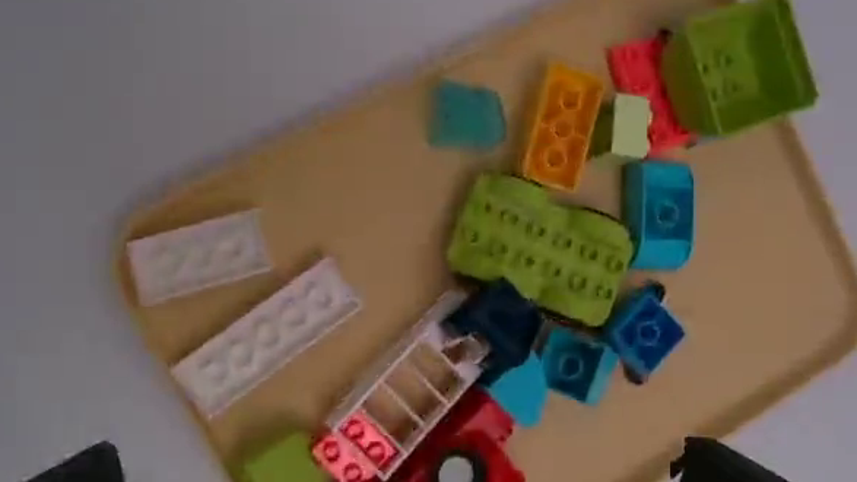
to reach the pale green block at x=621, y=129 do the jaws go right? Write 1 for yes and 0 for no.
1
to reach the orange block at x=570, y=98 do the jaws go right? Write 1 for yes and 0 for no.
1
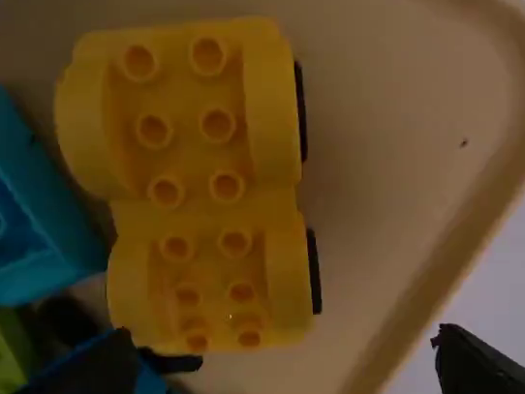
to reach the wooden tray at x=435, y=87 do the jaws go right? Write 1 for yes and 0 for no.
1
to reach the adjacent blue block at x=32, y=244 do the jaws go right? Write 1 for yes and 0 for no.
0
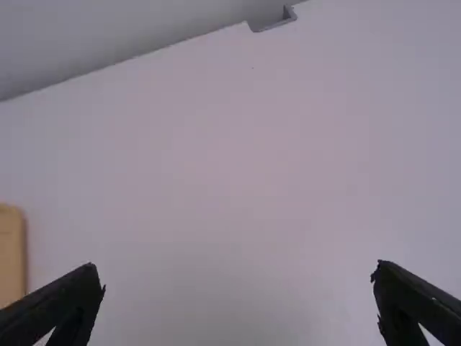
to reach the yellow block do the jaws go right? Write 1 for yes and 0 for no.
0
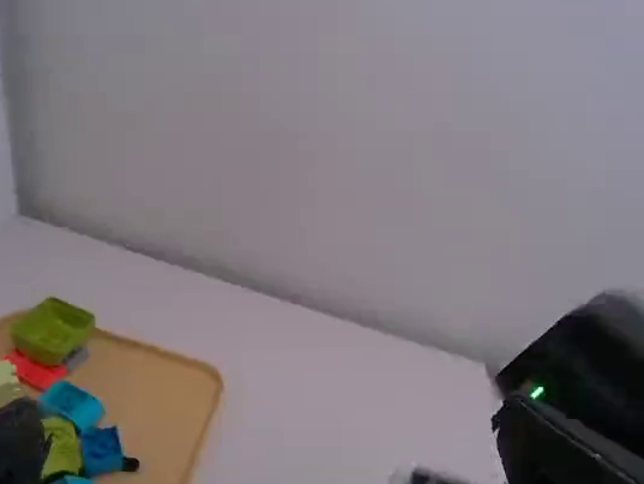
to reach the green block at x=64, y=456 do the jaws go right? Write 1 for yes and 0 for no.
0
